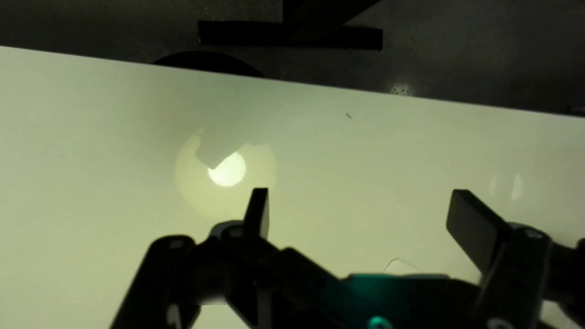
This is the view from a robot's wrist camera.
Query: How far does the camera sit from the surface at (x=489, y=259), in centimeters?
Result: 12.6 cm
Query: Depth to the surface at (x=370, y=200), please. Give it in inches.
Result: 18.7 in
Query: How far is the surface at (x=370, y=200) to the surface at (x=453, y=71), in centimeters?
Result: 103.9 cm
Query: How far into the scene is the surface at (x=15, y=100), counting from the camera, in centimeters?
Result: 36.0 cm
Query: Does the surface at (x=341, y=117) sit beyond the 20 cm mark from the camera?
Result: yes
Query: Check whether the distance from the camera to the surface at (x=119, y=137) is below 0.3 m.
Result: no
